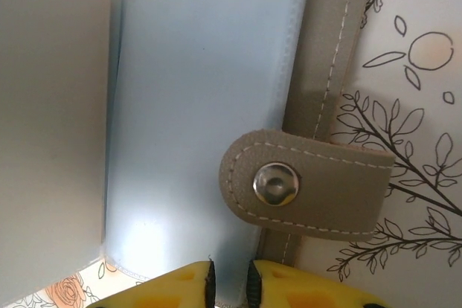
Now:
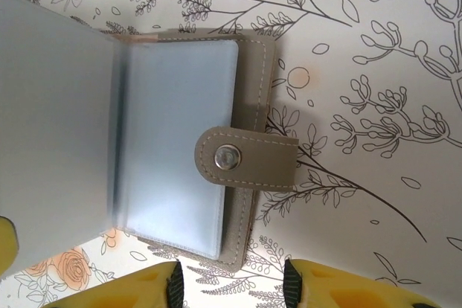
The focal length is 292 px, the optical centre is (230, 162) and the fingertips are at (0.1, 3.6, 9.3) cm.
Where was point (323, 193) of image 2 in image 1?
[451, 249]
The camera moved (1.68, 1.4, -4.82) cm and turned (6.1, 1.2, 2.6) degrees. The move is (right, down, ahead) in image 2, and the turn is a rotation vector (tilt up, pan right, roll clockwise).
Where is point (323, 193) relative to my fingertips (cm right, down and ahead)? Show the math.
Same point in image 1: (451, 249)
Lens distortion: small
Without the rotation = (451, 249) rotated by (-6.1, -1.2, -2.6) degrees = (454, 272)
Parallax in x = 454 - 323 = 131 px
Pixels from centre = 454 - 230 = 224 px
Depth = (focal length · move right - pixels from centre · move ahead) / parallax = (292 · 1.68 - 224 · (-4.82)) / 131 = (490.56 - (-1079.68)) / 131 = 1570.24 / 131 = 12.0 cm
Right of the camera = (x - centre x) · depth / focal length = (323 - 230) · 12.0 / 292 = 3.8 cm
Down from the camera = (y - centre y) · depth / focal length = (193 - 162) · 12.0 / 292 = 1.3 cm
Offset = (right, down, depth) - fingertips = (3.8, 1.3, 12.0) - (0.1, 3.6, 9.3) = (3.7, -2.3, 2.7) cm
Is that point where the fingertips would close? no
